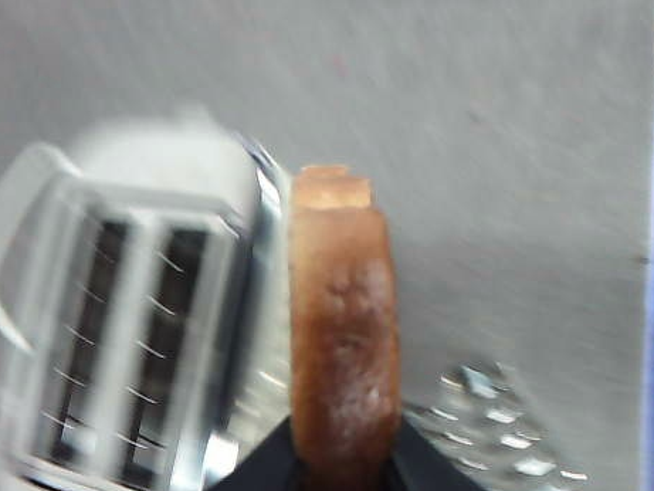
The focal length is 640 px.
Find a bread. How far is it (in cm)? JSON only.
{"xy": [344, 390], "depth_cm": 9.5}
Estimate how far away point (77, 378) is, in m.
0.389
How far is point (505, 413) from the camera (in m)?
0.444
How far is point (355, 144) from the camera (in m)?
0.536
